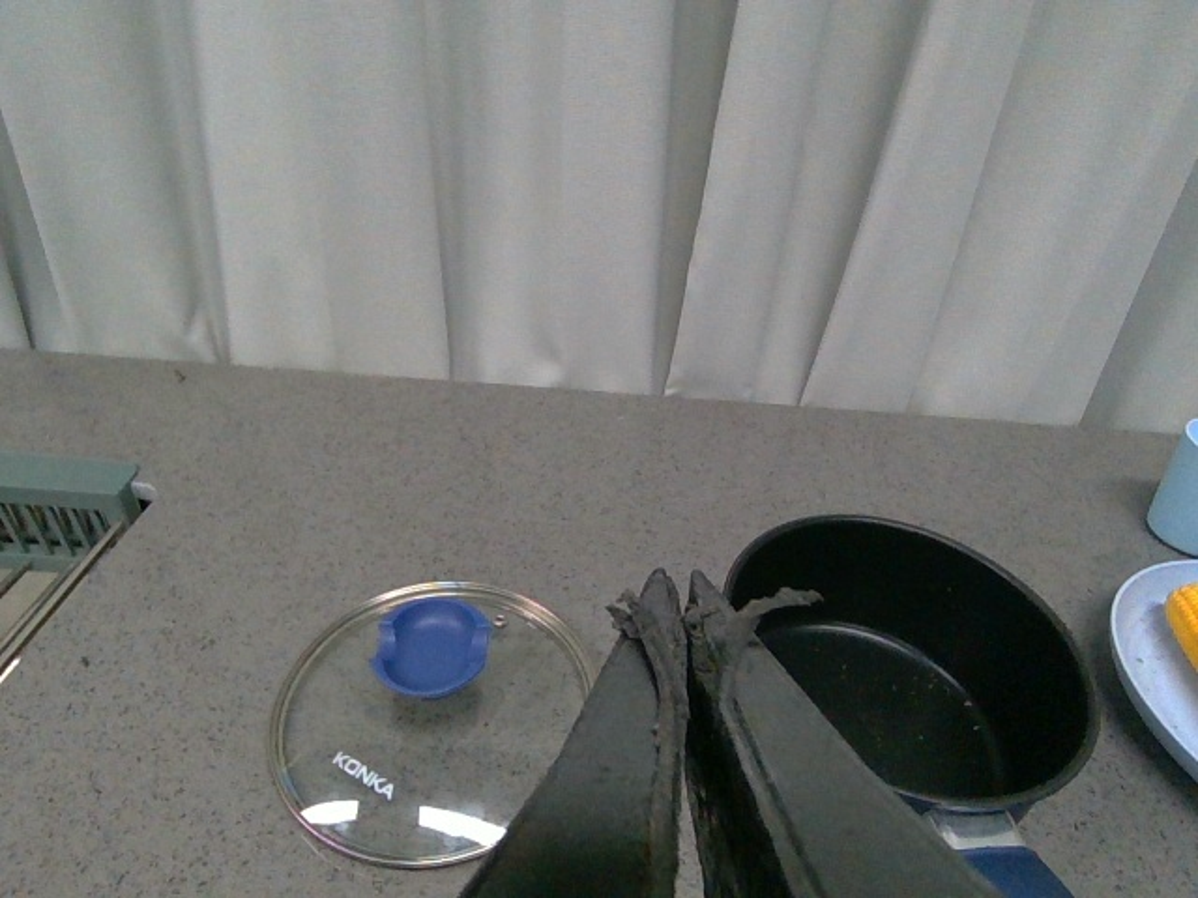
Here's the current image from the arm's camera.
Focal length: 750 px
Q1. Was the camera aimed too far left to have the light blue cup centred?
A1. Yes

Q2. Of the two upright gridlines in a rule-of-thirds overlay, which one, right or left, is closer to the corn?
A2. Right

